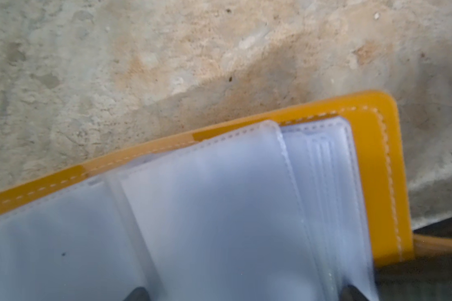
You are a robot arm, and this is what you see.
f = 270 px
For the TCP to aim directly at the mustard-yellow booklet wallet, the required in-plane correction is 10 mm right and 38 mm up.
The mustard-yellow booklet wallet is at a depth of 89 mm.
